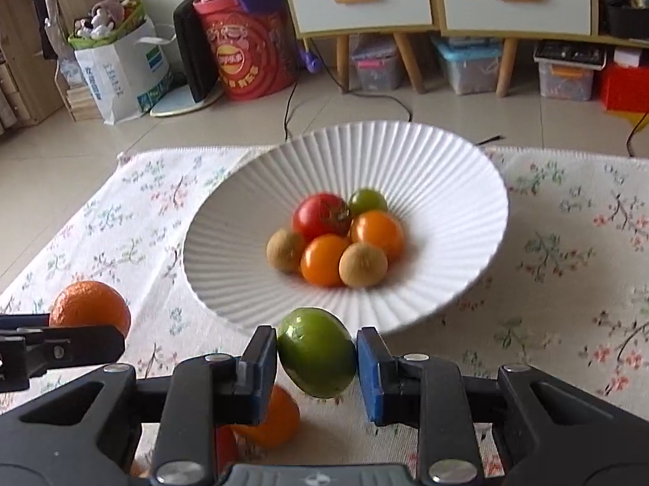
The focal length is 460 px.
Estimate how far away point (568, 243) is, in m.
0.27
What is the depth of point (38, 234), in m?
1.12
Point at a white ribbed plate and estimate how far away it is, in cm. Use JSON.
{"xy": [445, 191], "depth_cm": 29.6}
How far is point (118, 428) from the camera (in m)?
0.07
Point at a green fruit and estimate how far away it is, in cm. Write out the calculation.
Position in the image: (317, 353)
Edges: (290, 313), (344, 390)
Size in the image = √((344 - 290)² + (390 - 313)²) = 94 px
Physical size ≈ 2.8 cm
Depth = focal length × physical size / size in the image = 460 × 2.8 / 94 = 13.7 cm
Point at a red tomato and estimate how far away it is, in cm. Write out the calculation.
Position in the image: (324, 214)
Edges: (292, 221), (349, 211)
Size in the image = √((349 - 292)² + (221 - 211)²) = 58 px
Physical size ≈ 3.7 cm
Depth = focal length × physical size / size in the image = 460 × 3.7 / 58 = 29.3 cm
